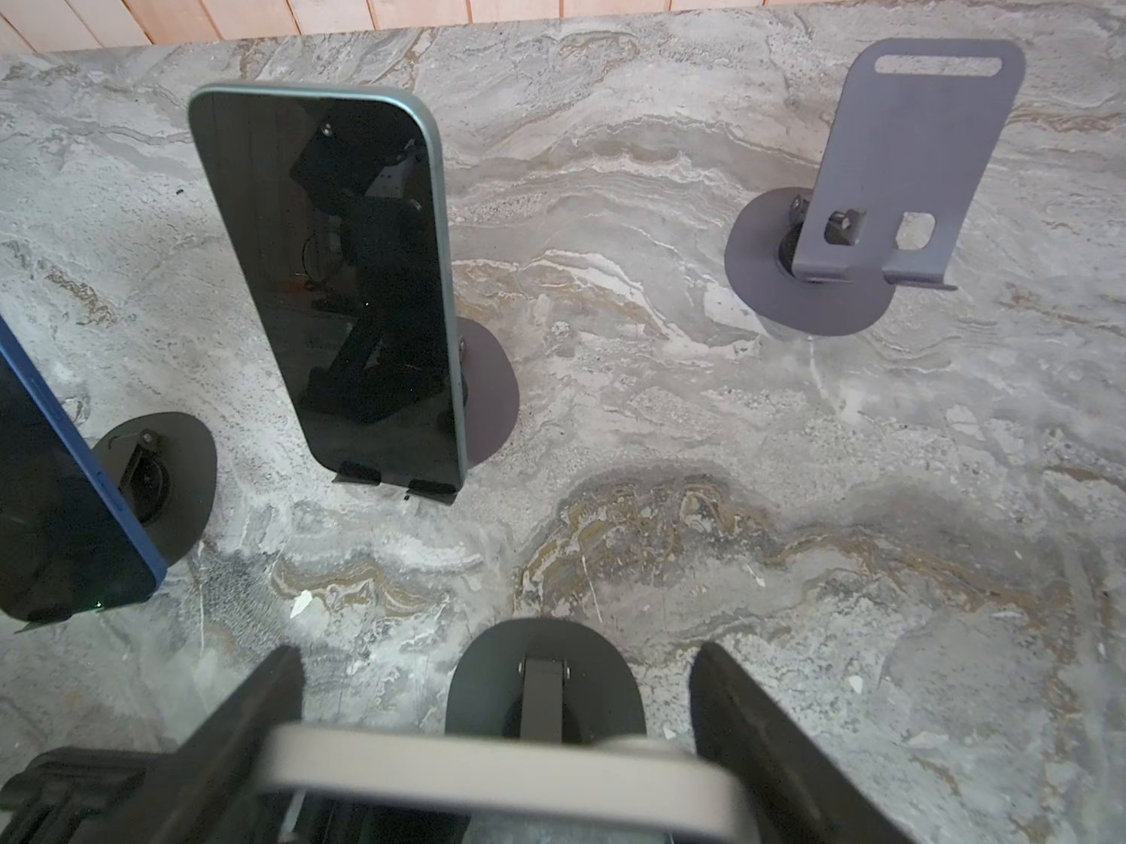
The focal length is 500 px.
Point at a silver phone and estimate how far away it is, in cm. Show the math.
Pixel: (494, 778)
Edges: (262, 748), (745, 801)
Apparent size = √((745 − 262)² + (801 − 748)²) = 486 px
Real size ≈ 6.3 cm
Depth = focal length × real size ÷ apparent size = 500 × 6.3 ÷ 486 = 6.5 cm
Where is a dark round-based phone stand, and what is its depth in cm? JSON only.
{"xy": [543, 669], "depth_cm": 20.9}
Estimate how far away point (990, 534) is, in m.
0.21
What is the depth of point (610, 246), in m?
0.29
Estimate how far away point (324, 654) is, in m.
0.23
